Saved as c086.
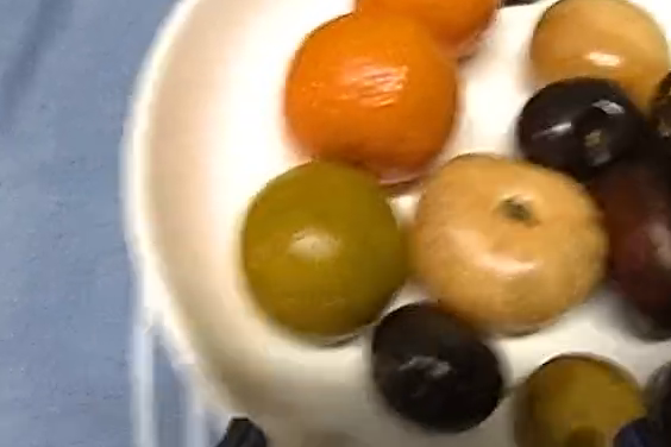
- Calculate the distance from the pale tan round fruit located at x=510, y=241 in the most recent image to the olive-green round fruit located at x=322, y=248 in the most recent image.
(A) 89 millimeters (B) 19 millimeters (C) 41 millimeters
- (C) 41 millimeters
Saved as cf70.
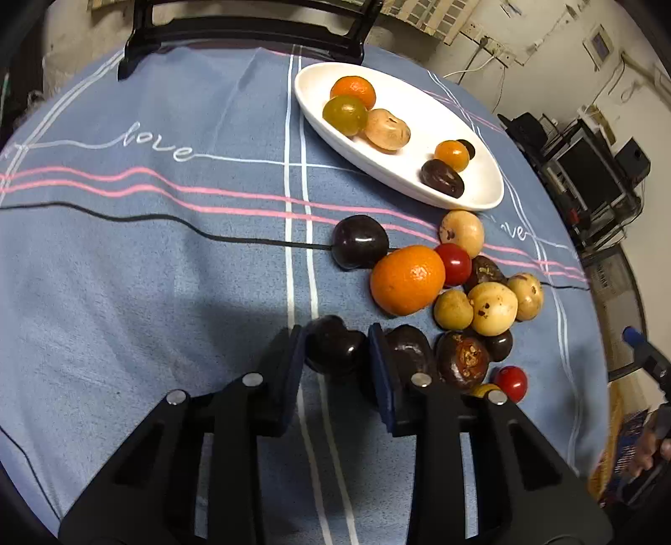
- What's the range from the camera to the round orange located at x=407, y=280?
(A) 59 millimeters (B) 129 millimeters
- (B) 129 millimeters
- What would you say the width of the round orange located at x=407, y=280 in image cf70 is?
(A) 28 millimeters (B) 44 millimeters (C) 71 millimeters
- (B) 44 millimeters
